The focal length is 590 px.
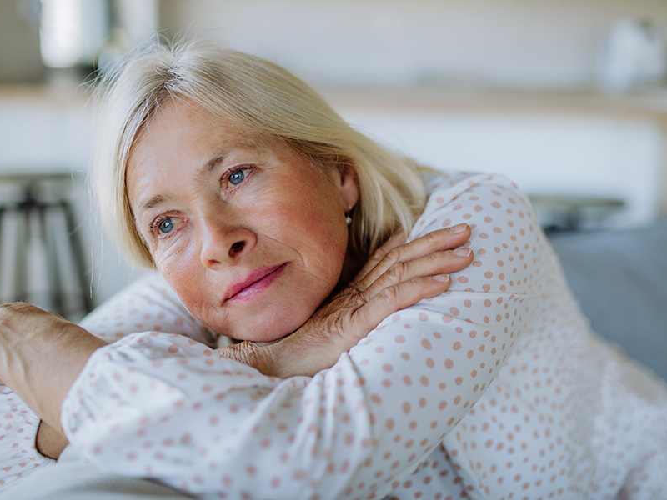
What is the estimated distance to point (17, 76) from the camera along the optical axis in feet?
14.6

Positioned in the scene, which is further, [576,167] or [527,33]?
[527,33]

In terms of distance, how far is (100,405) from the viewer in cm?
60

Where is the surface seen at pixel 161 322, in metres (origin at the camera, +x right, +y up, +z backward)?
(-0.30, -0.13, -1.02)

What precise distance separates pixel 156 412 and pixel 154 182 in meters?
0.38

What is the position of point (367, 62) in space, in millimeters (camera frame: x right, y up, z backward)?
(283, 1565, -4903)

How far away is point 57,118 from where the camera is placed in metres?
3.30

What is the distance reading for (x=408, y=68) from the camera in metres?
4.87

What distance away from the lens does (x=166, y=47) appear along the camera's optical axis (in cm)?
105

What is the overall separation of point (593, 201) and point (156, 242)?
2.29 m

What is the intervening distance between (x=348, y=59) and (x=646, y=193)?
2.78m

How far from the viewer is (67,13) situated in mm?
4473

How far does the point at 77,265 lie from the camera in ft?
10.5

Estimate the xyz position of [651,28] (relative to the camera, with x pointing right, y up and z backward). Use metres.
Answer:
(2.20, 1.53, -4.03)

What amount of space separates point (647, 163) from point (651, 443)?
7.23 ft

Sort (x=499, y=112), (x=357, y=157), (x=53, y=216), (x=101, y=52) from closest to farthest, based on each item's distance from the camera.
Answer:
(x=357, y=157), (x=499, y=112), (x=53, y=216), (x=101, y=52)

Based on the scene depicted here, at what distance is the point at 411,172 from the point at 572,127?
7.52 ft

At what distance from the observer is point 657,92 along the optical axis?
12.6 feet

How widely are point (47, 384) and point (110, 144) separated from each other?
0.40m

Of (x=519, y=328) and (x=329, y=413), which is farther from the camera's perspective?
(x=519, y=328)

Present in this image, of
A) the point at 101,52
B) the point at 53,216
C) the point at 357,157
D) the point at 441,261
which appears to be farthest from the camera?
the point at 101,52

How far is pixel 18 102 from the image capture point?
3.18m

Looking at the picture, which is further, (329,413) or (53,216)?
(53,216)
